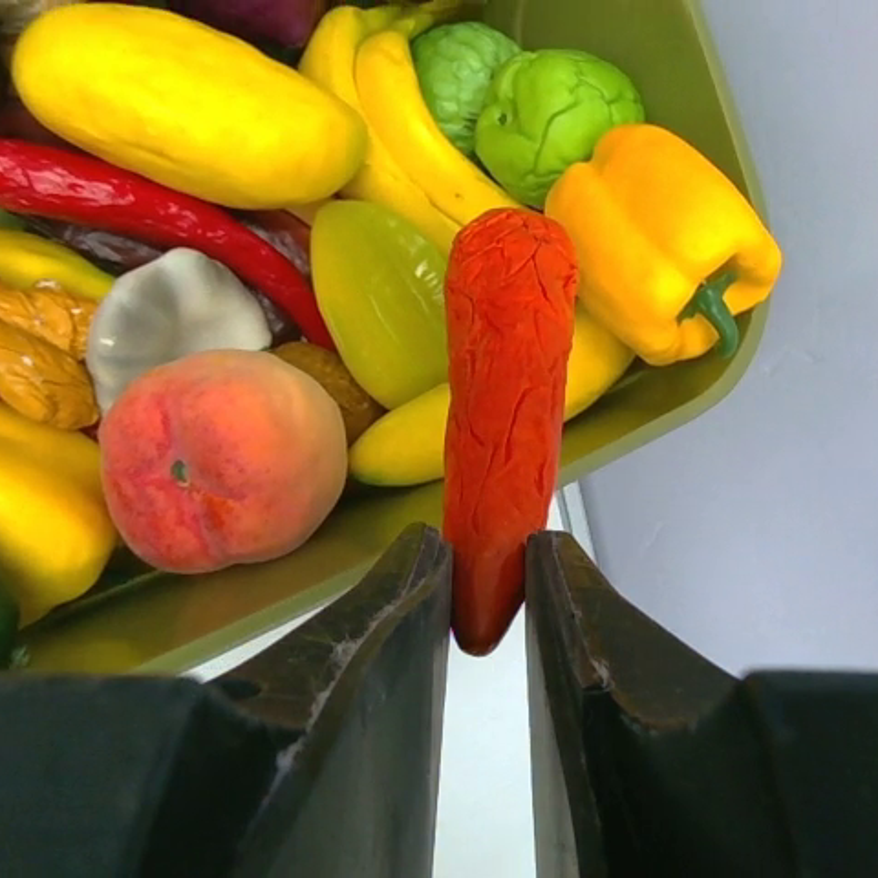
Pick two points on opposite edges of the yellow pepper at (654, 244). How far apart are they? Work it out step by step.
Actual span ≈ 6.7 cm
Edges: (586, 310), (725, 177)
Span in pixels = √((725 - 586)² + (310 - 177)²) = 192 px
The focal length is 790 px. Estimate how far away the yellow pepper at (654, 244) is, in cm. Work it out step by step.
Depth = focal length × actual span / span in pixels = 790 × 6.7 / 192 = 27.6 cm
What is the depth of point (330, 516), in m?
0.294
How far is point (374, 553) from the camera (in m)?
0.245
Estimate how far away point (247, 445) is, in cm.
23.9
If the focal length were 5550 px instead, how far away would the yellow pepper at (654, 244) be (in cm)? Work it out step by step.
Depth = focal length × actual span / span in pixels = 5550 × 6.7 / 192 = 193.7 cm
